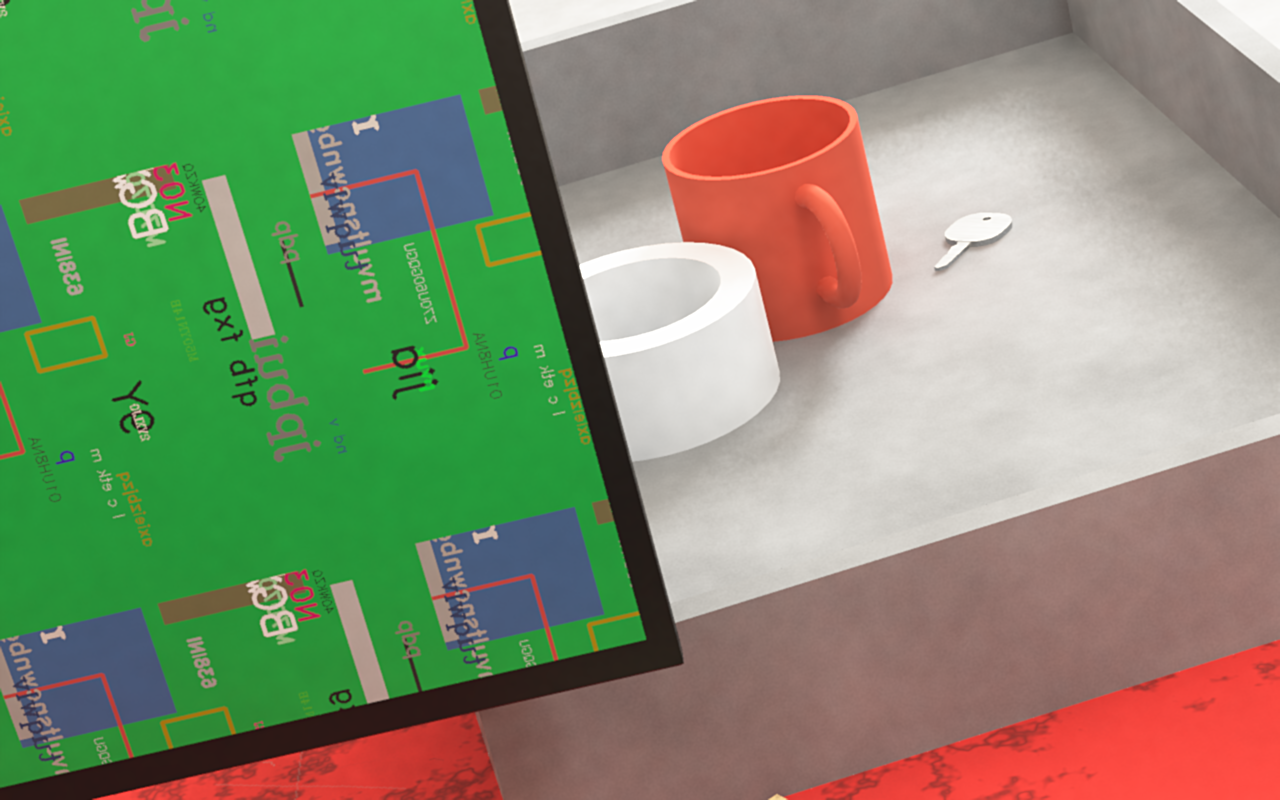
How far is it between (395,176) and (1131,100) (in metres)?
0.709

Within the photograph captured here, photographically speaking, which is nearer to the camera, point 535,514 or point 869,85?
point 535,514

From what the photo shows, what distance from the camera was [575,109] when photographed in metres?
1.616

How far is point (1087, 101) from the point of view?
156.8cm

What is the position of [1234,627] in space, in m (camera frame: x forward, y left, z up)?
(1.109, -0.199, -0.076)

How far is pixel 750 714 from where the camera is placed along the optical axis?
3.559ft

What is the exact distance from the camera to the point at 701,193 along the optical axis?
4.562ft

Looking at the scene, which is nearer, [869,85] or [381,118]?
[381,118]

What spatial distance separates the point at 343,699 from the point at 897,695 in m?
0.203

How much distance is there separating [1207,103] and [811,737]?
1.566ft

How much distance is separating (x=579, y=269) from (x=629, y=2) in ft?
11.898

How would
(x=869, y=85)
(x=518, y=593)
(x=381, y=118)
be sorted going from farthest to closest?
(x=869, y=85) > (x=518, y=593) > (x=381, y=118)

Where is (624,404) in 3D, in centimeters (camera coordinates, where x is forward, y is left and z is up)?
(132.9, 0.6, -0.2)

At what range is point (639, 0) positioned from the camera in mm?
4524

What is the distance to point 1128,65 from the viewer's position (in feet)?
5.145

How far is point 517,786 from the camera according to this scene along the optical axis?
1078 millimetres

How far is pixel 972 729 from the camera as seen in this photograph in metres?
1.104

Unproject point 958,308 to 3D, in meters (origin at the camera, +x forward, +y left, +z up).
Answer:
(1.398, -0.134, 0.039)

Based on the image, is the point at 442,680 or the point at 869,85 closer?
the point at 442,680

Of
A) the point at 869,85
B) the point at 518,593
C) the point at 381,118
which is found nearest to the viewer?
the point at 381,118

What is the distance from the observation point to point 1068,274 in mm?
1402

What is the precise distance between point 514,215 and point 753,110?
539mm

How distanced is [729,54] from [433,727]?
1.730 ft
